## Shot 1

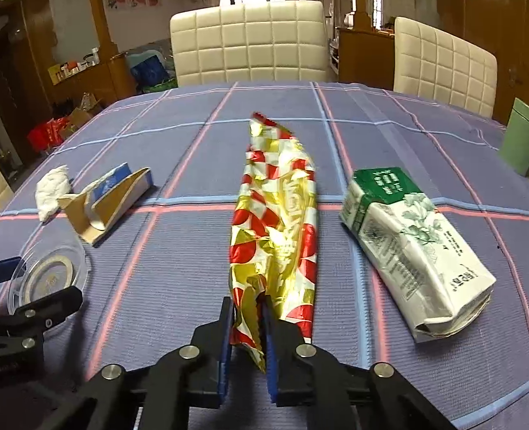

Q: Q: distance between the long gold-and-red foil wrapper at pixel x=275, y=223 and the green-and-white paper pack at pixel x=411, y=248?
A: My estimate is 3 in.
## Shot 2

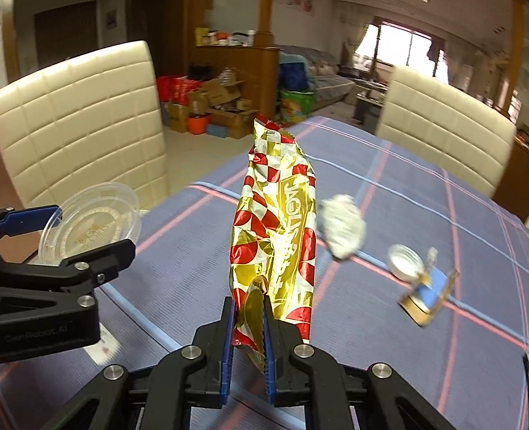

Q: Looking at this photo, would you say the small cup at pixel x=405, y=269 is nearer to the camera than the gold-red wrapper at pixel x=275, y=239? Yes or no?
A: no
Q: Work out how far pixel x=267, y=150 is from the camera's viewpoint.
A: Roughly 8 in from the viewpoint.
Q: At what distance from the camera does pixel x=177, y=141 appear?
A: Somewhere near 86 in.
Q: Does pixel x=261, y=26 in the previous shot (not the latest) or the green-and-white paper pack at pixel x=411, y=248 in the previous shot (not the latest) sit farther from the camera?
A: I think pixel x=261, y=26 in the previous shot (not the latest).
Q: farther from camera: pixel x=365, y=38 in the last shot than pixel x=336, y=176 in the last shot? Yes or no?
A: yes
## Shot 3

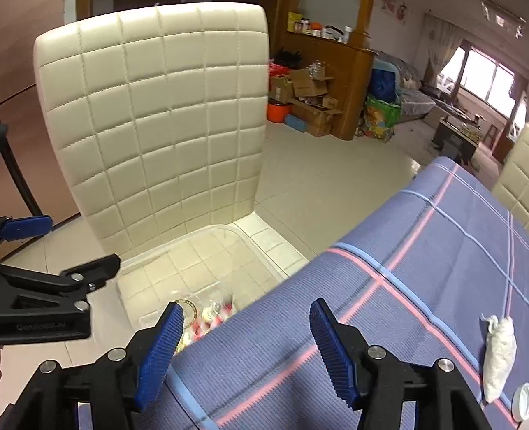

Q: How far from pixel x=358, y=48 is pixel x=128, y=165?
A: Approximately 81 in.
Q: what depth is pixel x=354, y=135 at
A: 90 in.
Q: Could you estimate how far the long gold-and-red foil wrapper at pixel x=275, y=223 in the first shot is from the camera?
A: About 6 in.
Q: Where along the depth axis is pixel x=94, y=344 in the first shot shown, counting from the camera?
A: 4 in, roughly.
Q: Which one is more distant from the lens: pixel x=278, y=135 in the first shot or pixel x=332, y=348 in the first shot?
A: It's pixel x=278, y=135 in the first shot.
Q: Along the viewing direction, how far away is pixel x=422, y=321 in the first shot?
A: 4 in or so.
